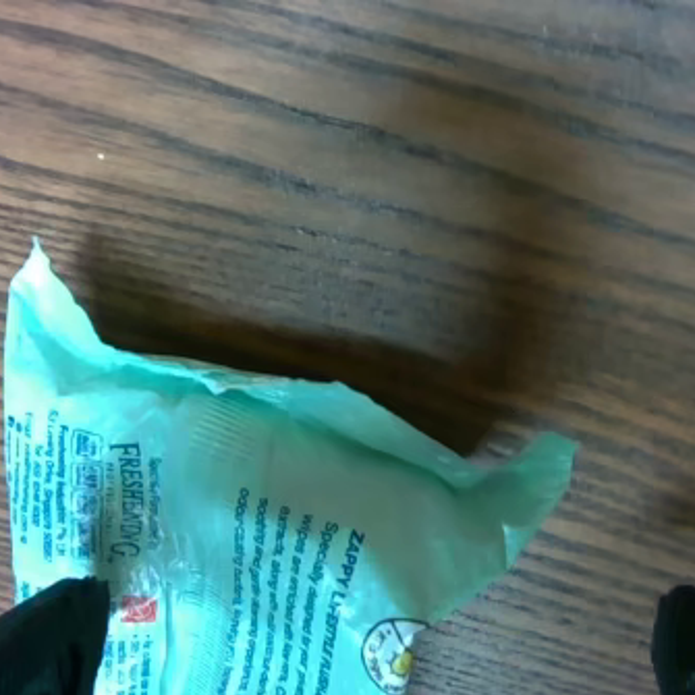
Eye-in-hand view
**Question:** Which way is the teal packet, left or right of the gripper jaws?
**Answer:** left

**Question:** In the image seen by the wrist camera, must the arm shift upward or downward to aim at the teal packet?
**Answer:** up

